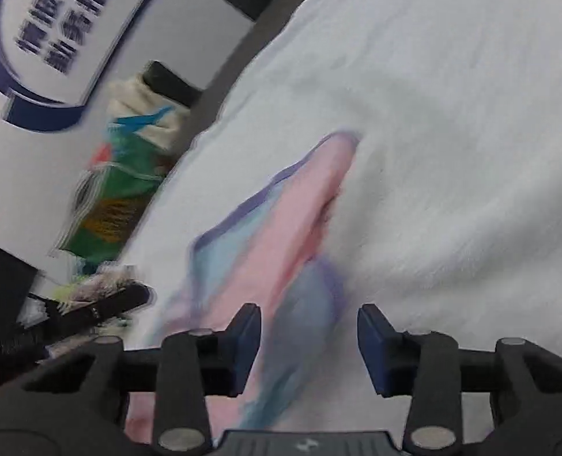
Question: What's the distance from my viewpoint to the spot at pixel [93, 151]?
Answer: 279.1 cm

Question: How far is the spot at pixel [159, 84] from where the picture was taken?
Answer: 185.0 cm

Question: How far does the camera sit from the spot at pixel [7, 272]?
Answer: 246.0 cm

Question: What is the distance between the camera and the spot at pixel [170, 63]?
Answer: 248.4 cm

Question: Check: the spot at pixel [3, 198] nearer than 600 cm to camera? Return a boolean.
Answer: true

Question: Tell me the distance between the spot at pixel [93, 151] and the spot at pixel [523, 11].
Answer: 302.6 cm

